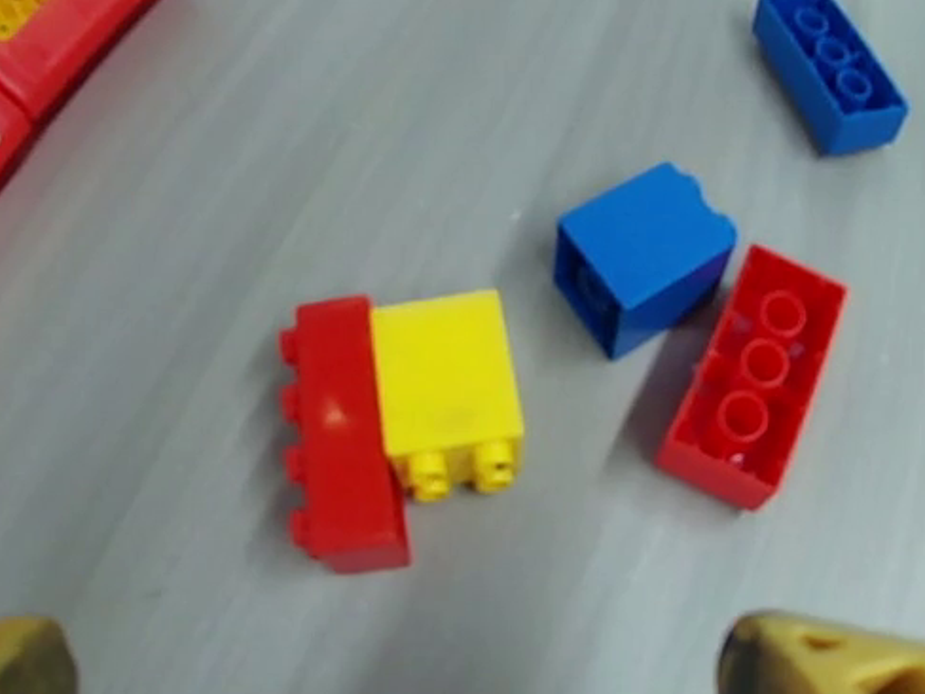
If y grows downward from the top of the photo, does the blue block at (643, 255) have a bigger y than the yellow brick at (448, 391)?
no
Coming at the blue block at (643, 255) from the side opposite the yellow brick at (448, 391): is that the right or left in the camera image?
right
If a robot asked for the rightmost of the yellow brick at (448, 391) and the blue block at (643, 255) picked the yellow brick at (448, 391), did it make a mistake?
yes
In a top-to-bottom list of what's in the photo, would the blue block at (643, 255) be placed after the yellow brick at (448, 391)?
no
